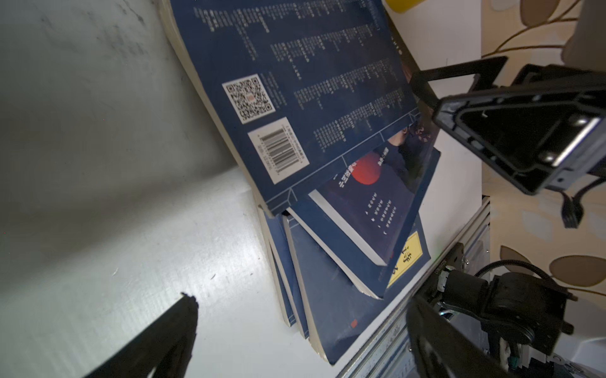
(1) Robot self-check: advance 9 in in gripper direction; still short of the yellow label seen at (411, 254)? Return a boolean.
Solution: False
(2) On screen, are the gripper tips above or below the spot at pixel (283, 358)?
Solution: Above
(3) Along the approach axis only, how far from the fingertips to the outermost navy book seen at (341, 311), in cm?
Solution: 6.2
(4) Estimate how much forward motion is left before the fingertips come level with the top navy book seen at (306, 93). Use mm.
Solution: 91
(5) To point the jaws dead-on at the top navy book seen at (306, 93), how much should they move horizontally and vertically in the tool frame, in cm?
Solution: right by 0.3; up by 7.7
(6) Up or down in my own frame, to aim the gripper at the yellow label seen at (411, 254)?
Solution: down
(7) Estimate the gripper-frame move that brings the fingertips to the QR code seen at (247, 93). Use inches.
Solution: left by 1.2; up by 3.1; forward by 2.7
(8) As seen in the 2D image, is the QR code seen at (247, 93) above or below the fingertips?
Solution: Above
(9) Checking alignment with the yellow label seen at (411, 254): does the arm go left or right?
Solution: right
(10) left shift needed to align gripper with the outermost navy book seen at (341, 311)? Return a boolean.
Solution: False
